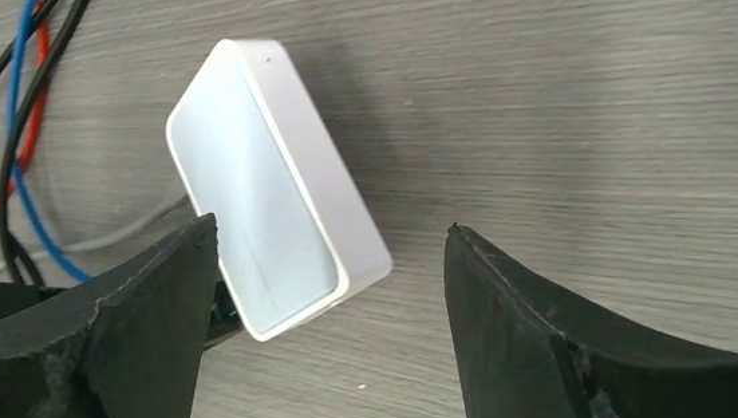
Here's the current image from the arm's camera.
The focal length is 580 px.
the spot at (583, 89) distance to camera (meters): 0.208
the spot at (575, 85) to the spot at (6, 10) dist (meters): 0.365
direct distance the spot at (438, 6)–the spot at (583, 89) (meters): 0.065
the spot at (59, 48) compared to the spot at (575, 85), nearer: spot at (575, 85)
distance the spot at (86, 244) to the spot at (431, 169) (meters): 0.228
the spot at (6, 10) range from camera (meters): 0.365
the spot at (86, 244) camera distance (meters): 0.345
